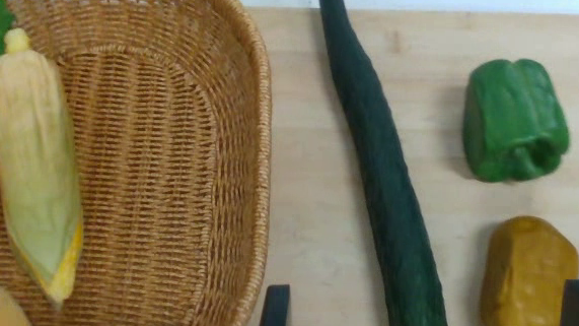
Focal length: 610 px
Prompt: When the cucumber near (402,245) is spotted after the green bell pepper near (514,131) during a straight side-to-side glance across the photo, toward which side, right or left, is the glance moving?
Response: left

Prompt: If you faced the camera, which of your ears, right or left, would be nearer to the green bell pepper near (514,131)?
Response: left

